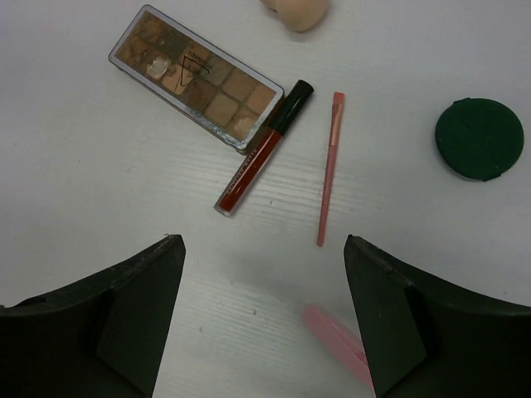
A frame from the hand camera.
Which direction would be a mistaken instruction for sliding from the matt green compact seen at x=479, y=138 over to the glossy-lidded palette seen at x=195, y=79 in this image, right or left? right
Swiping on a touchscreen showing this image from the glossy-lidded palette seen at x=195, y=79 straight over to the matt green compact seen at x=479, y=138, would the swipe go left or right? right
